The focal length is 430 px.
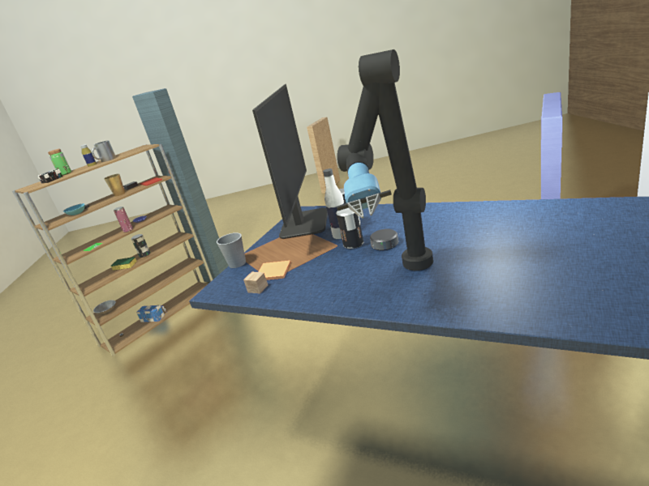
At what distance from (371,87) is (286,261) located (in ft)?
2.058

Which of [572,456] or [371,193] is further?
[572,456]

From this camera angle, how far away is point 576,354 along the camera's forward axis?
1.666 metres

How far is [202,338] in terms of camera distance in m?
2.298

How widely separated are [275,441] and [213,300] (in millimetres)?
681

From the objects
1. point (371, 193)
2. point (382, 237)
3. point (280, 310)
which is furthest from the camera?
point (382, 237)

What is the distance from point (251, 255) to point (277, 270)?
189 millimetres

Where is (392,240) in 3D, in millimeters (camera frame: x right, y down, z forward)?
(202, -6, 1290)

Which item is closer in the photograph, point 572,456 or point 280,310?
point 280,310

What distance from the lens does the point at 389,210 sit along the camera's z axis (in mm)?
1568

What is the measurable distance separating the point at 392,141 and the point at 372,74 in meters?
0.162

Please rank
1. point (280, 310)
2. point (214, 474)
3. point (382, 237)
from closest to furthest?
1. point (280, 310)
2. point (382, 237)
3. point (214, 474)

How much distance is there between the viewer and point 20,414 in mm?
2050

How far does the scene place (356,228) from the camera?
1.326m

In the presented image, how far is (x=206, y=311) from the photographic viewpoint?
2535 millimetres

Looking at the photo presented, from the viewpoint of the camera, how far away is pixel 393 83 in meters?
0.908

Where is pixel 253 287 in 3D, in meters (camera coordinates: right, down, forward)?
(-0.202, 0.128, 1.230)

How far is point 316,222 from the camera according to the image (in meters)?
1.582

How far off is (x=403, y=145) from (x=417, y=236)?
259 mm

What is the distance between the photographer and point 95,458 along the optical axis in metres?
1.710

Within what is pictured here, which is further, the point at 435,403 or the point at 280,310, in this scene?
the point at 435,403

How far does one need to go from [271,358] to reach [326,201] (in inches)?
37.92

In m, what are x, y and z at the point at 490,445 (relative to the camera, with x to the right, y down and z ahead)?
(0.540, 0.659, 1.406)
